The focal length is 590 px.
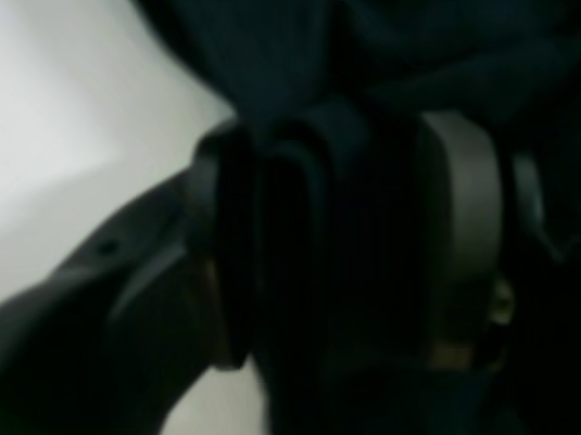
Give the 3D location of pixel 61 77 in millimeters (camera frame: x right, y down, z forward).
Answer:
(-42, -26, 114)

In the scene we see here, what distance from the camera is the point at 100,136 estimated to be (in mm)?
116

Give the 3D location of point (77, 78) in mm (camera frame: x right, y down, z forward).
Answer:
(-39, -26, 113)

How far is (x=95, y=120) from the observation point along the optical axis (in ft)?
0.377

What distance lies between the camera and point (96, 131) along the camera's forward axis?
0.379 ft

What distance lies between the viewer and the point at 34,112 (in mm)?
117

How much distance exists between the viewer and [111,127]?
0.115 metres

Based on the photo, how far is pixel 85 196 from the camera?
120 millimetres

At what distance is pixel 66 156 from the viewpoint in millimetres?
118

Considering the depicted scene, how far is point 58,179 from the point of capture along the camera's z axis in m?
0.120

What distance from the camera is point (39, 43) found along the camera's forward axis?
0.370 ft

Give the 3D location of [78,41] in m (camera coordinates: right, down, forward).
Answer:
(-0.038, -0.032, 0.111)
